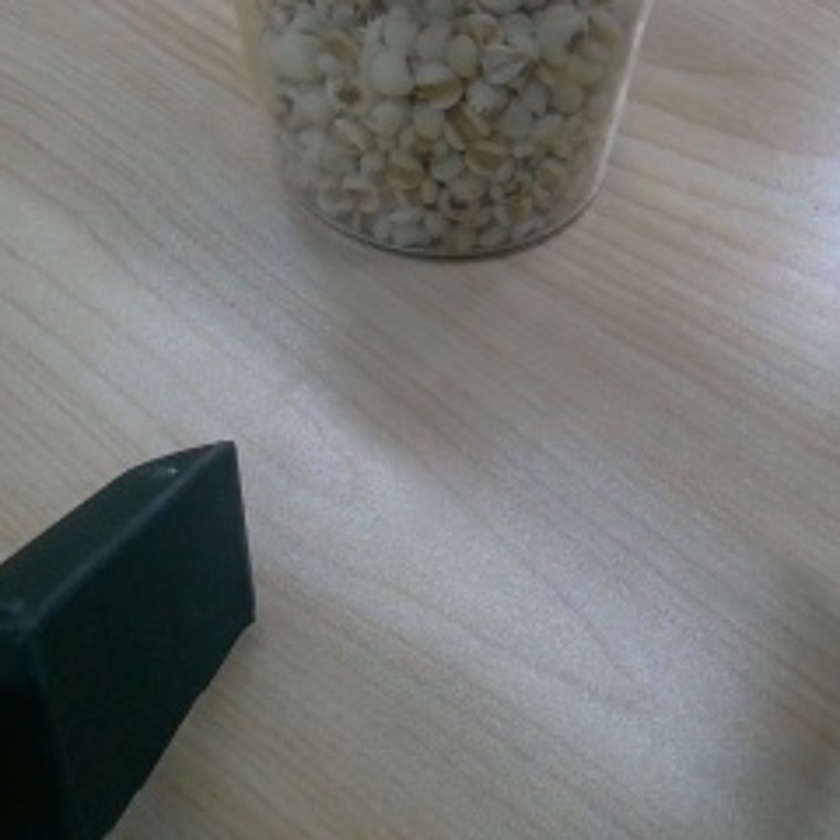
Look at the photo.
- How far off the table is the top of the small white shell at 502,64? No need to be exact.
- It reaches 4 centimeters.
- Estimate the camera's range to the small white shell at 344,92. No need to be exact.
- Approximately 11 centimeters.
